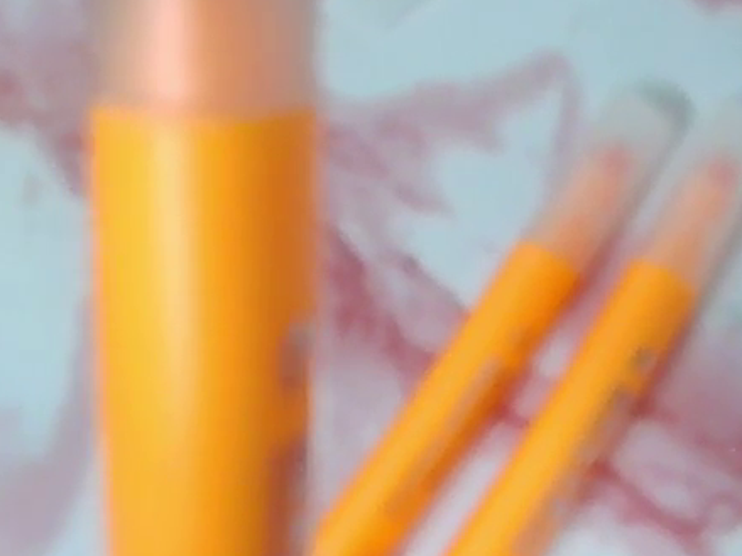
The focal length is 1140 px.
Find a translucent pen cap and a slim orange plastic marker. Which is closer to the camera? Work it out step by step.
Translucent pen cap: pixel (638, 127), depth ≈ 21.8 cm
Slim orange plastic marker: pixel (201, 7), depth ≈ 7.5 cm
Depths: 7.5 < 21.8
Answer: slim orange plastic marker
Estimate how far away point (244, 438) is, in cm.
7.4
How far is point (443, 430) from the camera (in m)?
0.205
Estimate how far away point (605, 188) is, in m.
0.217
